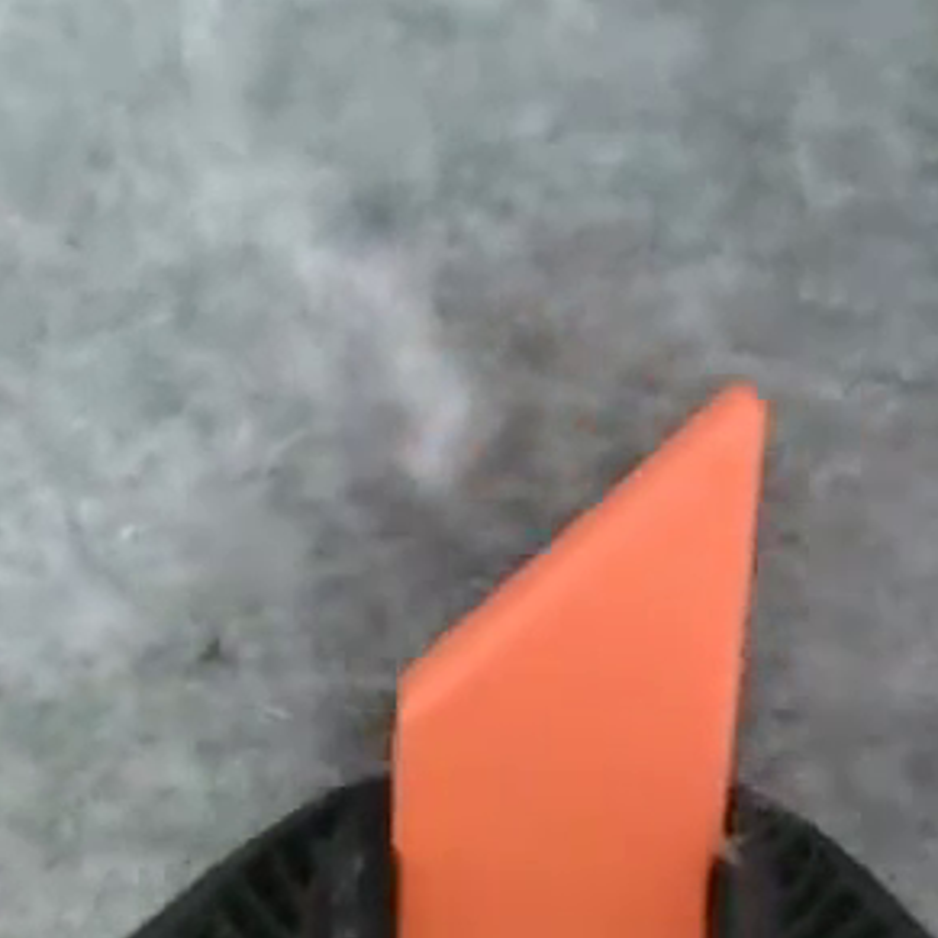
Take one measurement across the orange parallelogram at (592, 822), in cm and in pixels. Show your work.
Physical size ≈ 2.6 cm
Edges: (394, 802), (720, 836)
Size in the image = √((720 - 394)² + (836 - 802)²) = 328 px
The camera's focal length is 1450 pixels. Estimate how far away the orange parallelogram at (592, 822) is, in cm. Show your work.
Depth = focal length · physical size / size in the image = 1450 · 2.6 / 328 = 11.5 cm
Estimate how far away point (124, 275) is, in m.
0.11
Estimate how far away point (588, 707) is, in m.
0.11
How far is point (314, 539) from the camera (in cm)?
11.8
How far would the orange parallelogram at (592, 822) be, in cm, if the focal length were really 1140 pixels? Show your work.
Depth = focal length · physical size / size in the image = 1140 · 2.6 / 328 = 9.0 cm
